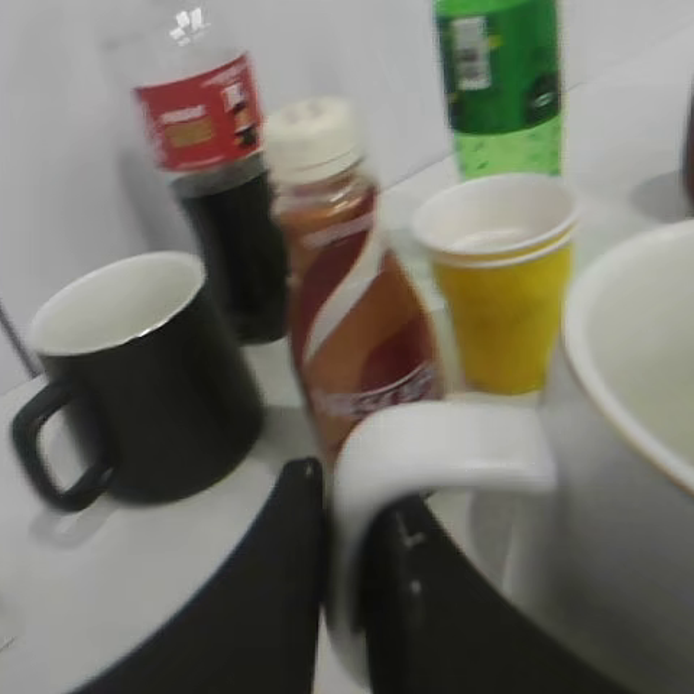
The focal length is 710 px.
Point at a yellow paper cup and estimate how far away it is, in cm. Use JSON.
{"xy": [495, 234], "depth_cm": 34.0}
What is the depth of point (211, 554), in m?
0.295
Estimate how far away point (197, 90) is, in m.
0.344
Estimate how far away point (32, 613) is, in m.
0.292
